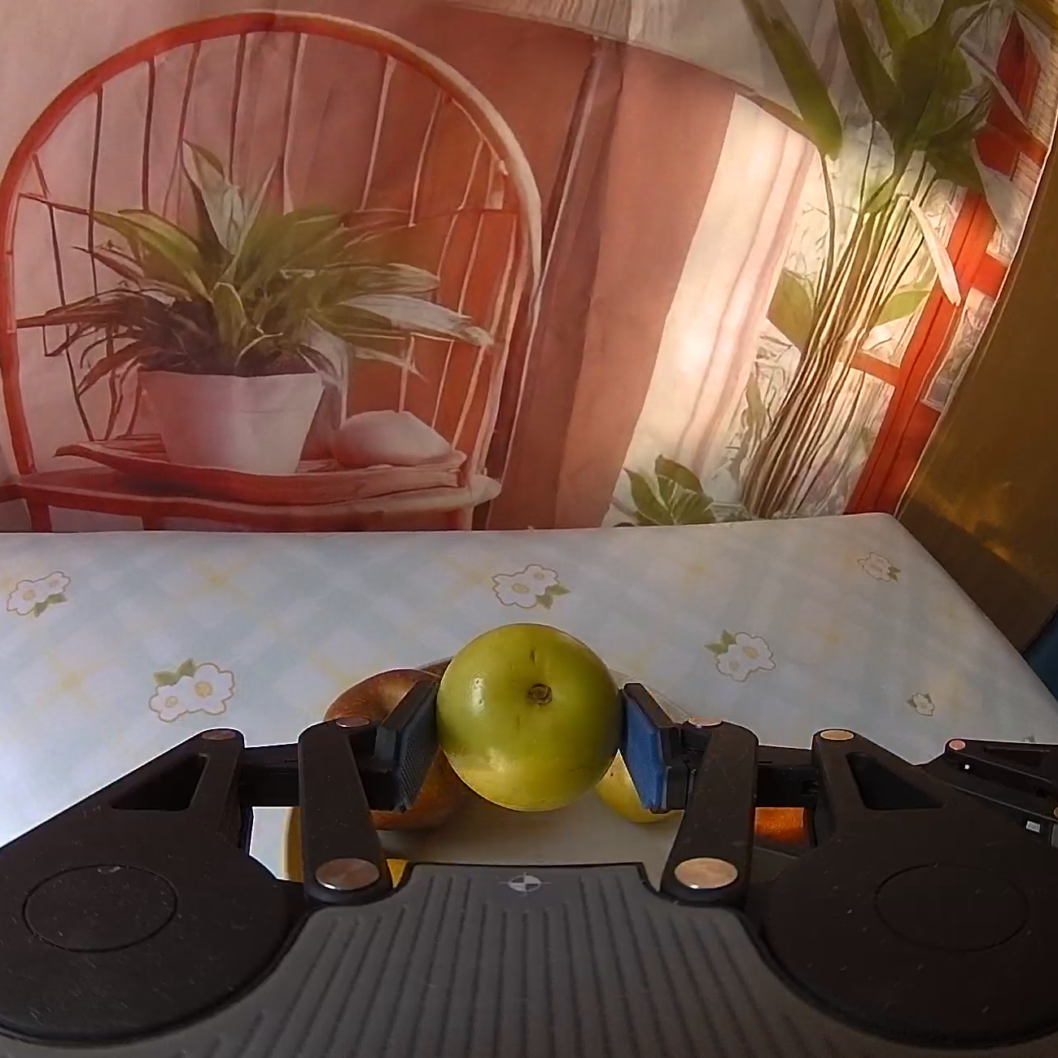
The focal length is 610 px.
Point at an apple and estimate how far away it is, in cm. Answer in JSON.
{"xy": [531, 718], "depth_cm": 13.0}
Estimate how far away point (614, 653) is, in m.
0.334
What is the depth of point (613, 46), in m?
0.283
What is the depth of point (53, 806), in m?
0.193
